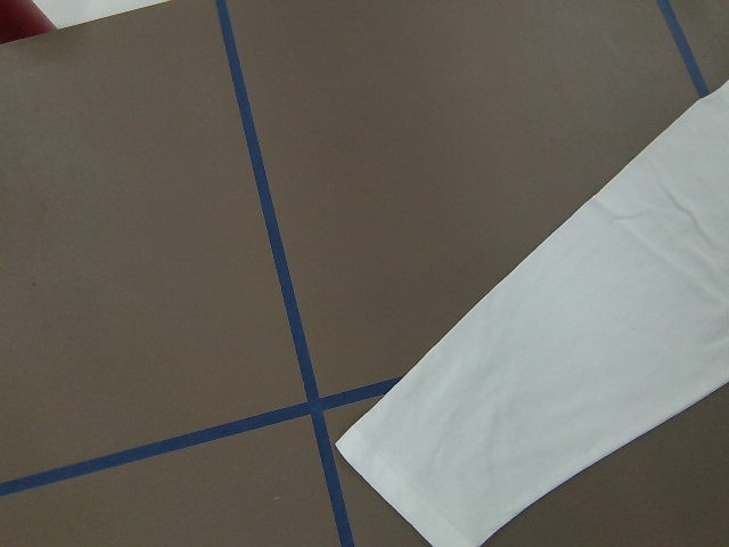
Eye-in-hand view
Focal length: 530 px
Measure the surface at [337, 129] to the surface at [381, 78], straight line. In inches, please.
2.5 in.
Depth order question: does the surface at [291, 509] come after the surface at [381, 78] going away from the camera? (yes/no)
No.
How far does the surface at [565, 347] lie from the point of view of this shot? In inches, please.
16.8 in.
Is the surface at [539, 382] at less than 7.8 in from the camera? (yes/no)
No.
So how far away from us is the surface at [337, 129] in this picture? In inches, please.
18.6 in.
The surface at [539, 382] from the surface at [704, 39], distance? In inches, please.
13.8 in.
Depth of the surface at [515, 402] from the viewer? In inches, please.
16.5 in.
